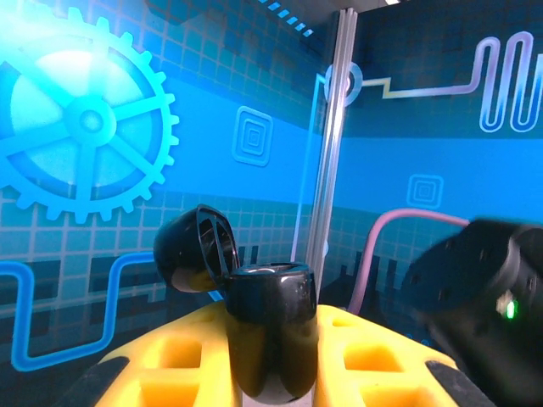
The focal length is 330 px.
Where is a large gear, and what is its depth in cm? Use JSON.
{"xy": [89, 120], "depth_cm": 46.4}
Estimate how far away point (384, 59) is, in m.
0.837
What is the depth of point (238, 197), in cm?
70.3
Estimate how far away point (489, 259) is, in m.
0.148
